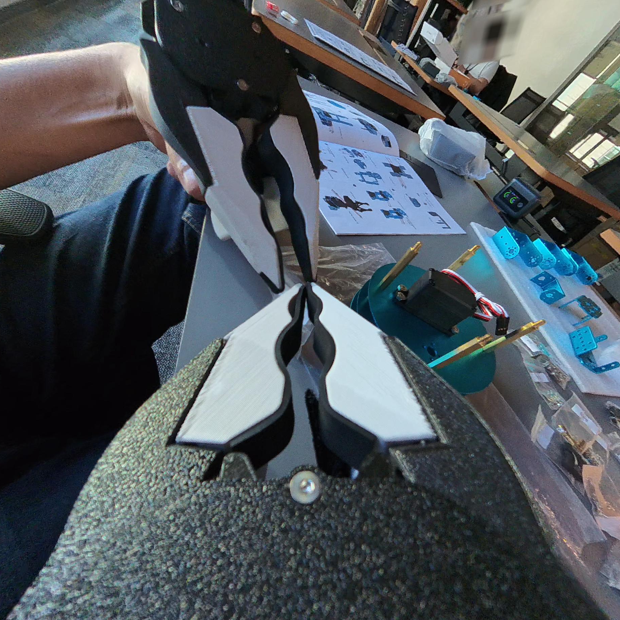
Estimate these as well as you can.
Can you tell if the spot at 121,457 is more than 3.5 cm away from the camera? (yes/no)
yes

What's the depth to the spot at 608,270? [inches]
approximately 123.9 in

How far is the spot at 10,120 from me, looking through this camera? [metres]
approximately 0.186 m

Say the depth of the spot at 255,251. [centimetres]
approximately 15.0 cm

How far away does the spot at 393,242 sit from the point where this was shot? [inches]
approximately 13.9 in

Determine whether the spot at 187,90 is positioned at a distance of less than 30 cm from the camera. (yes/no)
yes

